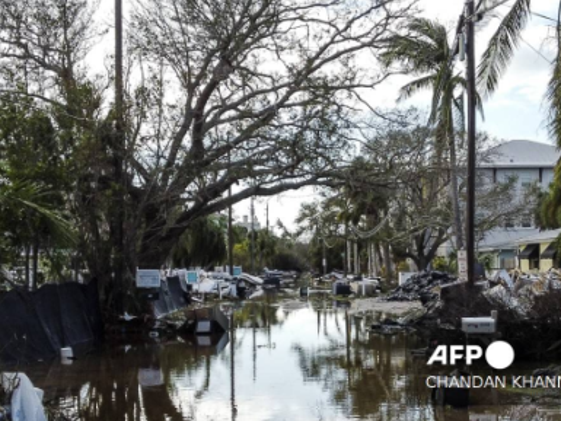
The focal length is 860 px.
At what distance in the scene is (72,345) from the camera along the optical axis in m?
20.9

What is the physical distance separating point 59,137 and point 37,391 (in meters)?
11.8

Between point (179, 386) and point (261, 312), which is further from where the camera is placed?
point (261, 312)

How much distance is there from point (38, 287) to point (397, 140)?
10.5 meters

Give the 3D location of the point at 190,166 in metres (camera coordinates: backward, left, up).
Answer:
(-24.61, 2.51, 1.21)

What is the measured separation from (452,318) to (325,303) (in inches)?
1069

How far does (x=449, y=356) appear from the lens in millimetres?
15595

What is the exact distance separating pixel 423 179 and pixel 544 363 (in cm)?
1153

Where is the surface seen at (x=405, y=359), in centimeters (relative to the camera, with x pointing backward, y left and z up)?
(-1797, -265, -314)

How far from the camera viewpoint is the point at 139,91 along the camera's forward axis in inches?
953

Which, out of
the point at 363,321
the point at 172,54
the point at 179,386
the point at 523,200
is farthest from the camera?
the point at 523,200

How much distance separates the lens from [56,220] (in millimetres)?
10017

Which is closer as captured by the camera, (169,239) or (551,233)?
(169,239)

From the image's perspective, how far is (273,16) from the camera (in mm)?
24248

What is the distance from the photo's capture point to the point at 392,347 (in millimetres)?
20591

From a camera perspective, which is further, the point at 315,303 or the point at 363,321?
the point at 315,303

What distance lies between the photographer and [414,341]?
21.4m

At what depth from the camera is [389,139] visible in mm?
24578

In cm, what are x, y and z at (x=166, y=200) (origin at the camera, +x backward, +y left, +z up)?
(-2531, 326, 28)

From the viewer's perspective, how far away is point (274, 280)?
7588cm

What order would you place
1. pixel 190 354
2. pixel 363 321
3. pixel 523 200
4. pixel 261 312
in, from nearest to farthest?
pixel 190 354 < pixel 363 321 < pixel 261 312 < pixel 523 200

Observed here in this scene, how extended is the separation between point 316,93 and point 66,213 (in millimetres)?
7666

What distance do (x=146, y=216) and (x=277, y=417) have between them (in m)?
15.5
